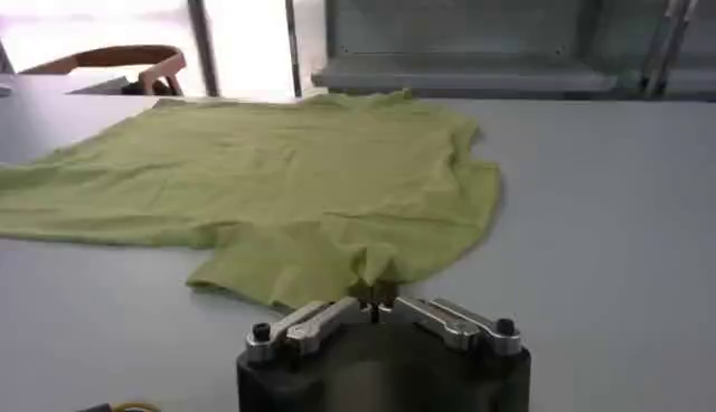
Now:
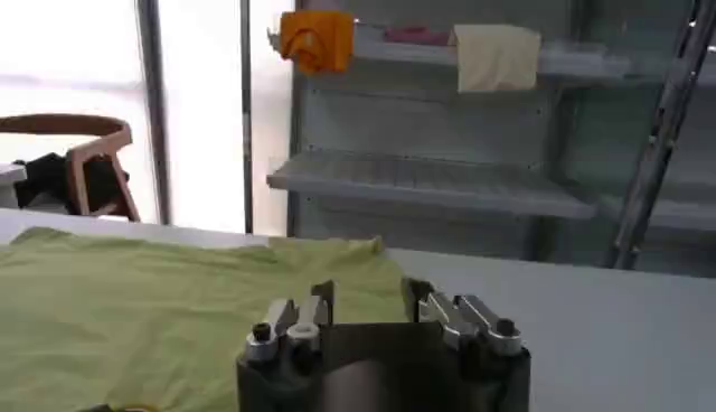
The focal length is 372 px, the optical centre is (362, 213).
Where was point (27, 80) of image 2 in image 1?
[87, 16]
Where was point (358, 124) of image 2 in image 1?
[390, 25]
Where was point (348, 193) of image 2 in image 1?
[384, 84]
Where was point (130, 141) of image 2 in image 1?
[184, 64]
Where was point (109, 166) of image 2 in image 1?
[170, 86]
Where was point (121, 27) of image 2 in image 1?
out of view
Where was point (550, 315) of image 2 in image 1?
[536, 122]
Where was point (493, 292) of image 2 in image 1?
[496, 114]
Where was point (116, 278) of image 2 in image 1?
[229, 118]
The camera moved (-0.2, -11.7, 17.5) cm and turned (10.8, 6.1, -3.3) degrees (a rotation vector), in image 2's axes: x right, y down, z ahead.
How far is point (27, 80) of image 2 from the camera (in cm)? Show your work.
In image 1: (87, 16)
Lens distortion: small
Corrected for the turn = (87, 16) rotated by (-10.8, -6.1, 3.3) degrees = (58, 70)
Shift in x = 58 - 27 = 31 px
Pixels from centre = 58 - 362 = -304 px
Depth = (focal length · move right - pixels from centre · move ahead) / shift = (372 · (-0.2) - (-304) · 17.5) / 31 = (-74.4 - (-5320)) / 31 = 5245.6 / 31 = 169.2 cm
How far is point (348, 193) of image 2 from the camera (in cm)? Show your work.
In image 1: (384, 84)
Lens distortion: small
Corrected for the turn = (384, 84) rotated by (-10.8, -6.1, 3.3) degrees = (349, 159)
Shift in y = 159 - 193 = -34 px
Pixels from centre = 159 - 213 = -54 px
Depth = (focal length · move down - pixels from centre · move ahead) / shift = (372 · (-11.7) - (-54) · 17.5) / (-34) = (-4352.4 - (-945)) / (-34) = -3407.4 / (-34) = 100.2 cm
